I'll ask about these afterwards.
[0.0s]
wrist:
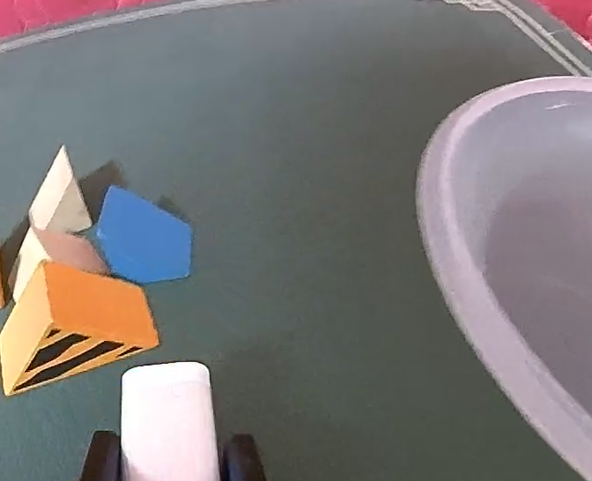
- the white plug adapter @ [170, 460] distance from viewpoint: 0.10 m
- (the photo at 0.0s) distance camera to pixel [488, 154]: 0.21 m
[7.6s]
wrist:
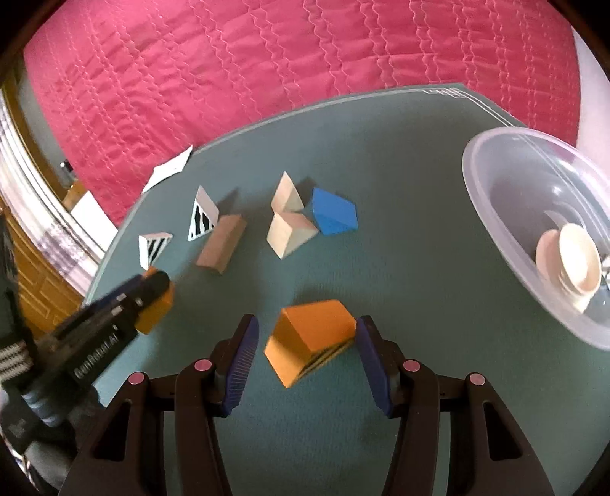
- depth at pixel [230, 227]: 0.21 m
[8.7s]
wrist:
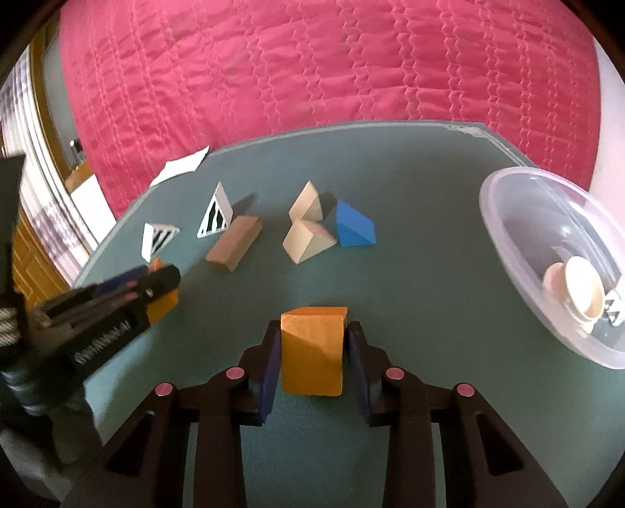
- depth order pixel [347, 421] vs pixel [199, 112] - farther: pixel [199, 112]
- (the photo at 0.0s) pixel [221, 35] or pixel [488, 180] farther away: pixel [221, 35]
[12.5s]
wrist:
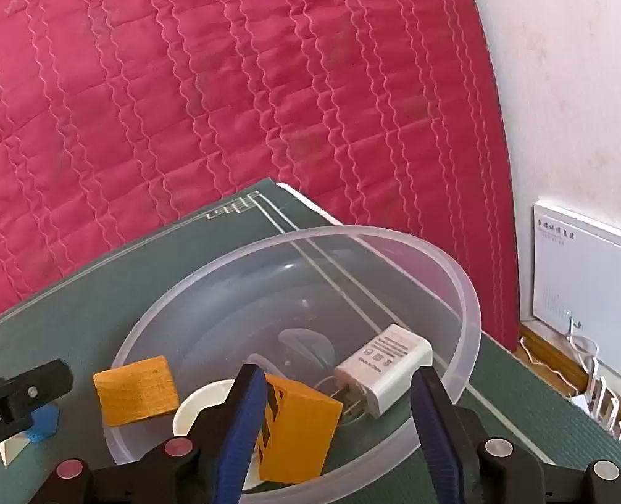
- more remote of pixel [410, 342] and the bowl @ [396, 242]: the bowl @ [396, 242]
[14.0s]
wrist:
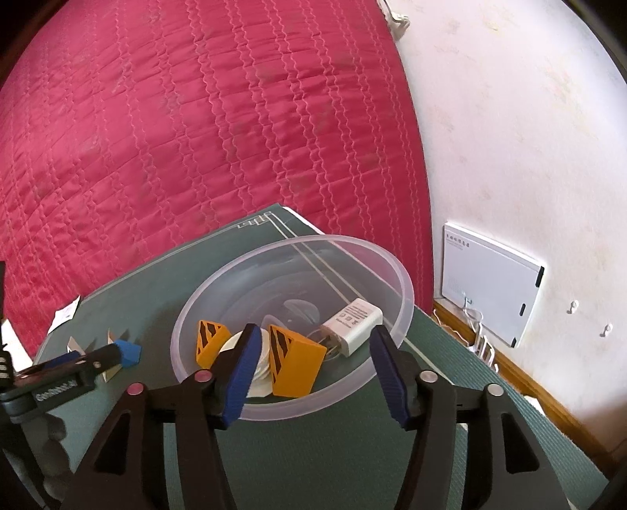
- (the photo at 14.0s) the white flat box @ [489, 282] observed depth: 0.64 m
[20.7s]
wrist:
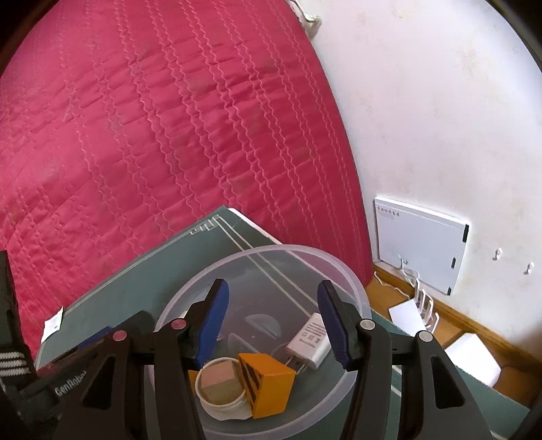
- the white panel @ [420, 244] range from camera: 0.63 m
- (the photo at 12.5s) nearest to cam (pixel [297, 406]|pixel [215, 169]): pixel [297, 406]
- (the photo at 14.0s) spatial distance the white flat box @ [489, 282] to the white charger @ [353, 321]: 0.71 m
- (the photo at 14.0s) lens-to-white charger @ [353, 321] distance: 0.18 m
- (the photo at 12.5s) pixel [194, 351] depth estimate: 0.26 m
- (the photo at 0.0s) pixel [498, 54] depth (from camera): 0.35 m
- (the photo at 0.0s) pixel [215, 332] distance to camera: 0.18 m
